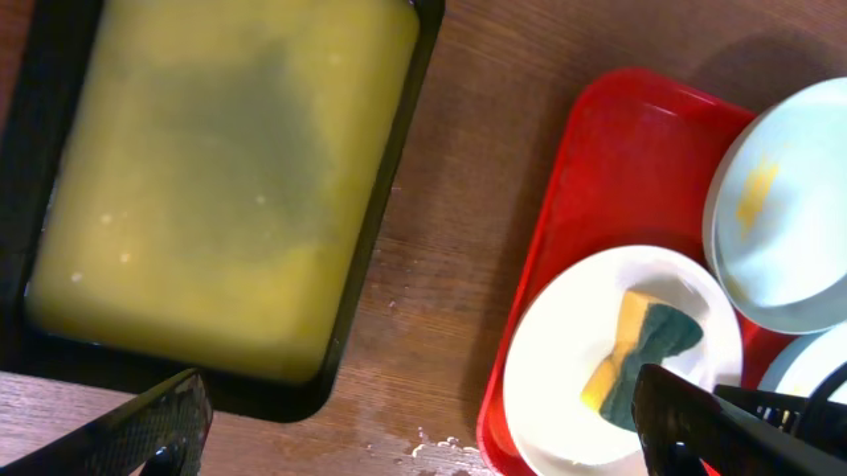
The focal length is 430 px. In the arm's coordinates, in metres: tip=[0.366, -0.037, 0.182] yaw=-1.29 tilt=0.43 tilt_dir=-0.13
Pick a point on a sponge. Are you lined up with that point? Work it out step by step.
Sponge: at (659, 332)
Going straight down, the gripper lands at: (370, 271)
Error right in the picture ≈ 0.197 m
Error up in the picture ≈ -0.041 m
Picture right, in the arm's axes = (cos(yaw), sin(yaw)) = (cos(-1.29), sin(-1.29)) = (0.277, -0.961)
Picture up, in the arm's axes = (-sin(yaw), cos(yaw)) = (0.961, 0.277)
Move = error right × picture right + error up × picture up = 0.197 × (0.277, -0.961) + (-0.041) × (0.961, 0.277) = (0.015, -0.201) m
Target = tip + move = (0.366, -0.037) + (0.015, -0.201) = (0.381, -0.238) m
Distance to move = √(0.015² + (-0.201)²) = 0.202 m
Lined up (within 0.02 m)? 0.202 ≥ 0.02, so no
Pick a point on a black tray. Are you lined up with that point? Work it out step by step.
Black tray: at (40, 356)
Going straight down, the gripper lands at: (370, 271)
Error right in the picture ≈ -0.181 m
Error up in the picture ≈ -0.042 m
Picture right, in the arm's axes = (cos(yaw), sin(yaw)) = (cos(-1.29), sin(-1.29)) = (0.277, -0.961)
Picture up, in the arm's axes = (-sin(yaw), cos(yaw)) = (0.961, 0.277)
Move = error right × picture right + error up × picture up = -0.181 × (0.277, -0.961) + (-0.042) × (0.961, 0.277) = (-0.090, 0.162) m
Target = tip + move = (0.366, -0.037) + (-0.090, 0.162) = (0.276, 0.125) m
Distance to move = √((-0.090)² + 0.162²) = 0.185 m
Lined up (within 0.02 m)? 0.185 ≥ 0.02, so no
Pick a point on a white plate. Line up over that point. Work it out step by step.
White plate: at (569, 442)
Going straight down, the gripper lands at: (370, 271)
Error right in the picture ≈ 0.146 m
Error up in the picture ≈ -0.129 m
Picture right, in the arm's axes = (cos(yaw), sin(yaw)) = (cos(-1.29), sin(-1.29)) = (0.277, -0.961)
Picture up, in the arm's axes = (-sin(yaw), cos(yaw)) = (0.961, 0.277)
Move = error right × picture right + error up × picture up = 0.146 × (0.277, -0.961) + (-0.129) × (0.961, 0.277) = (-0.084, -0.176) m
Target = tip + move = (0.366, -0.037) + (-0.084, -0.176) = (0.282, -0.213) m
Distance to move = √((-0.084)² + (-0.176)²) = 0.195 m
Lined up already (within 0.02 m)? 0.195 ≥ 0.02, so no
